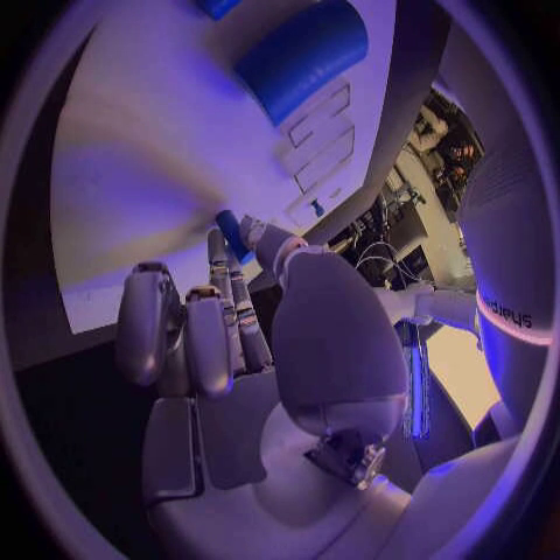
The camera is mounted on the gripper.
How far is the spot at pixel (398, 223) from me, looking through this camera? In cm, please. Leave out the unit.
=> 120.4
Measure the spot at pixel (347, 179) to the spot at pixel (212, 217), straight line. In cm, please. Leave out the unit.
=> 21.7
Depth of the spot at pixel (327, 208) from the viewer? In cm, please. Leave out the unit.
=> 29.3
How much more distant from the viewpoint is the spot at pixel (390, 161) than the spot at pixel (375, 120)? In cm, please. Leave out the unit.
=> 14.1
Checking: how far is the spot at pixel (347, 179) from my camera right now? In cm, please. Leave out the unit.
=> 22.5
Report the depth value at the spot at pixel (212, 217). In cm, please. Leave out the unit.
=> 13.3
Estimate the distance between the camera and the spot at pixel (405, 208). In cm, please. Leave out the unit.
=> 114.5
